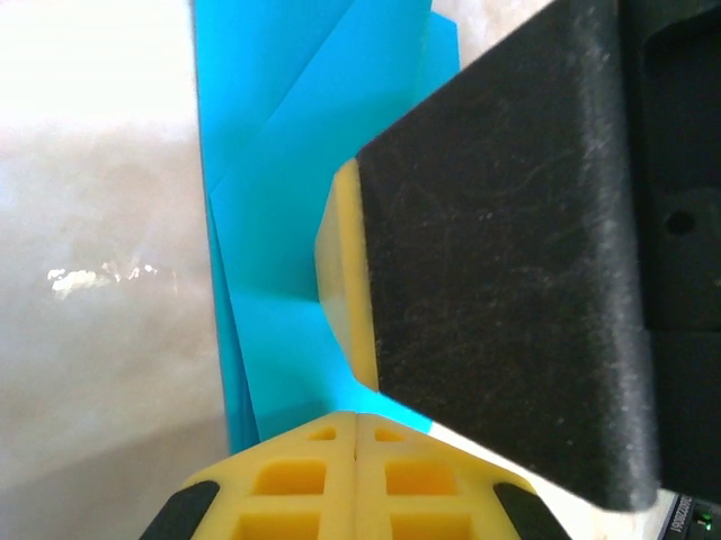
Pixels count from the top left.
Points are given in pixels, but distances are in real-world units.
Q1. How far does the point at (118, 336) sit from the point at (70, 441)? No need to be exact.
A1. 2 cm

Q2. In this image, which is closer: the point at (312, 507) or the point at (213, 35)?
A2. the point at (312, 507)

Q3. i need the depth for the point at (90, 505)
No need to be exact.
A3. 8 cm

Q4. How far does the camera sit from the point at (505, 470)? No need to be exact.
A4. 7 cm

